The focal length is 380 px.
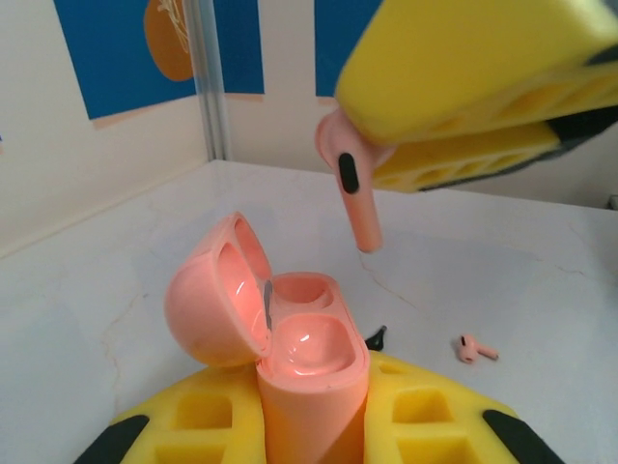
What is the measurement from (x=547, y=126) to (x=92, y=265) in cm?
47.4

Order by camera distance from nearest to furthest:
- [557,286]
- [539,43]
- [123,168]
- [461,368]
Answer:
1. [539,43]
2. [461,368]
3. [557,286]
4. [123,168]

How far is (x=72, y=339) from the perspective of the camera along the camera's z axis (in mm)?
334

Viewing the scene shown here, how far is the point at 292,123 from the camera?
75.2 centimetres

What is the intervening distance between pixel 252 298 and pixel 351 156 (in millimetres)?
35

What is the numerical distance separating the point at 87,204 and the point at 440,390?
648mm

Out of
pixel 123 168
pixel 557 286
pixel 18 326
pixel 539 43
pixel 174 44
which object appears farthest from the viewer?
pixel 174 44

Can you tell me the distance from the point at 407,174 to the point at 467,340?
0.252 meters

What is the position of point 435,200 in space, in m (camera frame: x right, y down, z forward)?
(0.190, -0.047, 0.574)

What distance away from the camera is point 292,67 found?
704mm

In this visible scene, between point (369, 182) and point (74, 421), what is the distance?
29.4 cm

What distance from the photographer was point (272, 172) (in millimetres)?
714

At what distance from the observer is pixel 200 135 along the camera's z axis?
801 mm

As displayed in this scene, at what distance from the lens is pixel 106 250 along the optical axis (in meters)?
0.473

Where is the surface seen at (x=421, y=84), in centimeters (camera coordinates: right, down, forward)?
(1.8, -2.4, 6.1)

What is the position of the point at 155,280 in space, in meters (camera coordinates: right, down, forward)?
(-0.167, 0.054, 0.412)

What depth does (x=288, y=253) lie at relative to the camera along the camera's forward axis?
45.5 cm

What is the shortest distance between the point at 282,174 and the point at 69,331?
441mm

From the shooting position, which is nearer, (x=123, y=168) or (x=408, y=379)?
(x=408, y=379)

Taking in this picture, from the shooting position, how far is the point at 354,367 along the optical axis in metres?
0.066

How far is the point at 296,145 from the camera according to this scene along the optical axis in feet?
2.522

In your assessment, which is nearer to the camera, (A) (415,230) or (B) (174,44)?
(A) (415,230)
